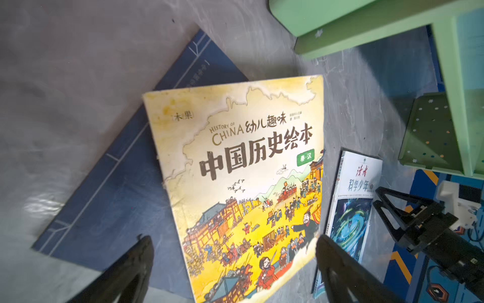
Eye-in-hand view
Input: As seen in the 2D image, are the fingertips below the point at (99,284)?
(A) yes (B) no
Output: (B)
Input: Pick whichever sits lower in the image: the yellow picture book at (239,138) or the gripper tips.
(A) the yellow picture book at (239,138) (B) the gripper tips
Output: (B)
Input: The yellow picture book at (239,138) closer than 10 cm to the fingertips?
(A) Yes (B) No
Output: (A)
